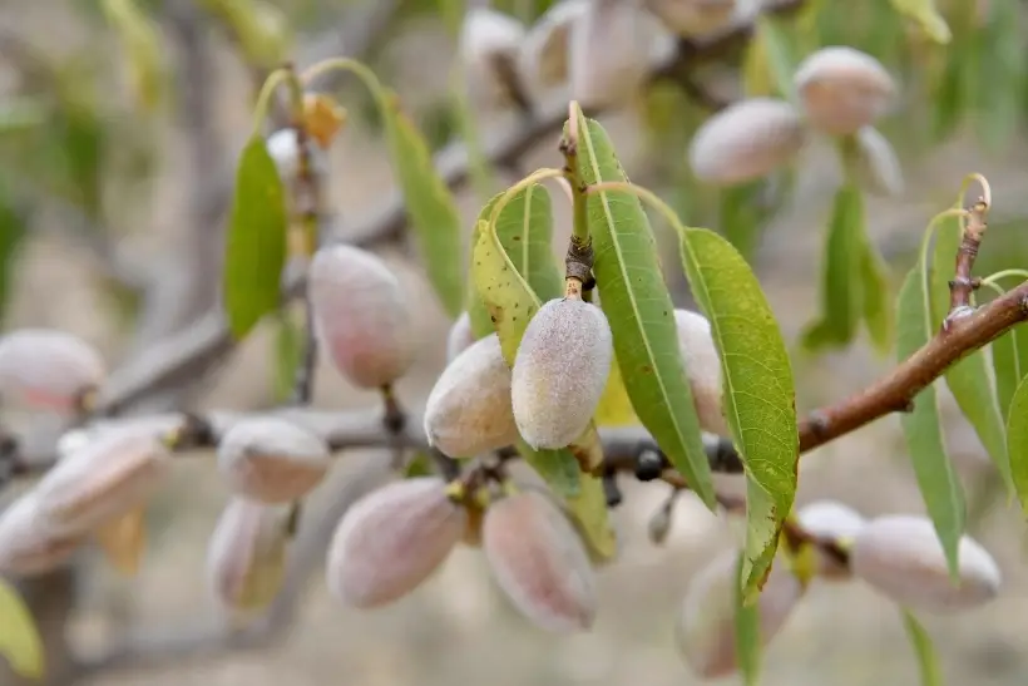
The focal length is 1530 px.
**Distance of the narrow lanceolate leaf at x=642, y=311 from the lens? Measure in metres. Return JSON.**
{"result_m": 0.344}

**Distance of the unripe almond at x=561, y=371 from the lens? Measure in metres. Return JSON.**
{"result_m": 0.321}

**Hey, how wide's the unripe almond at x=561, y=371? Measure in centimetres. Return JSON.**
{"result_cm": 2.0}

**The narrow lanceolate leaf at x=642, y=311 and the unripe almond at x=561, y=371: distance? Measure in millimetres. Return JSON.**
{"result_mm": 33}

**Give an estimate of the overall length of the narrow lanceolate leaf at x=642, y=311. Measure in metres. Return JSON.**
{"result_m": 0.092}

